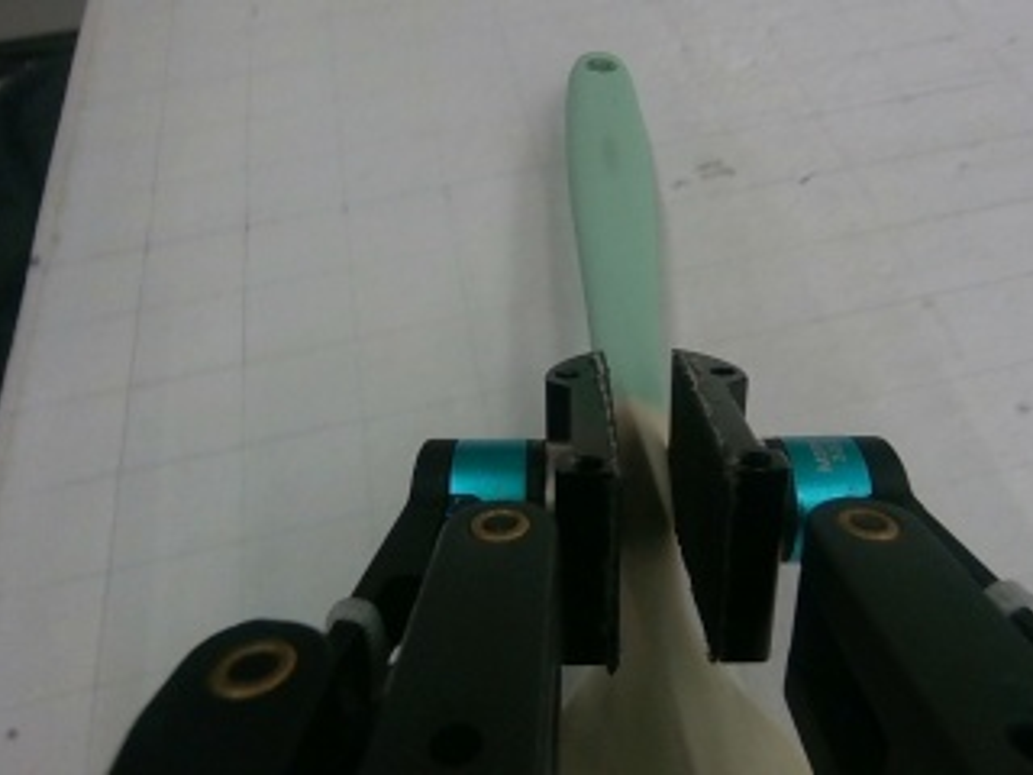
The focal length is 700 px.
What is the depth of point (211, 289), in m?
0.163
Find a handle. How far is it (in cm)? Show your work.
Pixel: (614, 208)
Endpoints: (579, 253), (662, 242)
Apparent size = √((662 − 579)² + (253 − 242)²) = 84 px
Actual size ≈ 1.8 cm
Distance from the camera = focal length × actual size ÷ apparent size = 700 × 1.8 ÷ 84 = 15.0 cm
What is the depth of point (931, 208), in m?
0.165
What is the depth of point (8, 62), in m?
1.122
